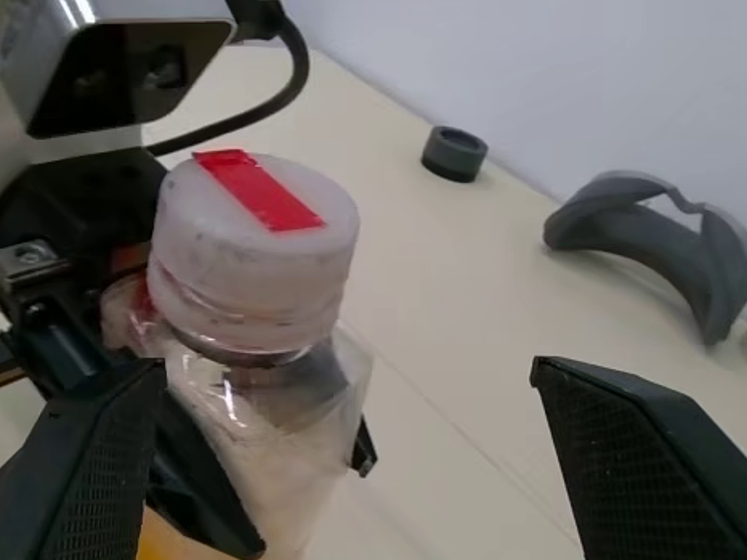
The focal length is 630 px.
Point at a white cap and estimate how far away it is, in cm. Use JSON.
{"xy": [254, 235], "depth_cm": 10.9}
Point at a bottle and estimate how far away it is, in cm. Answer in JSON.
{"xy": [236, 302], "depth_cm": 11.3}
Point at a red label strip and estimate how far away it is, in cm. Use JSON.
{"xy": [236, 170], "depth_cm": 13.3}
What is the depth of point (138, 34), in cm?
12.4
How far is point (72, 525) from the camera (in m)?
0.065
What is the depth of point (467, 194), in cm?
62.7
